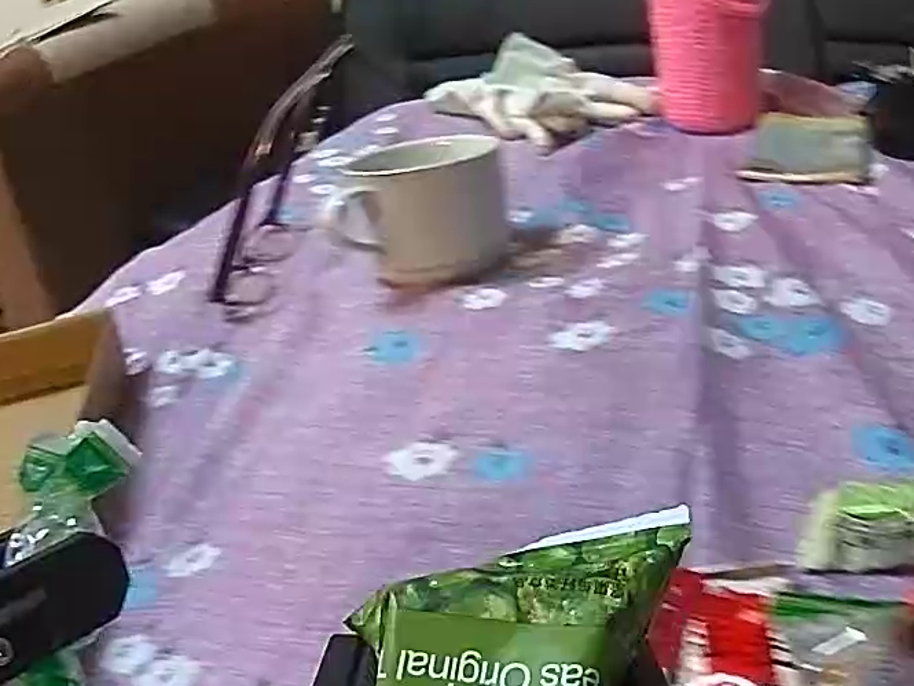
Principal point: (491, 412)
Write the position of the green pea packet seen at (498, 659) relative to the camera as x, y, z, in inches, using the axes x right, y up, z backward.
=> [0.1, -1.0, -3.9]
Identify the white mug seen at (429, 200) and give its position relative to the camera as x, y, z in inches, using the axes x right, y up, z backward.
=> [-1.0, 4.6, -15.8]
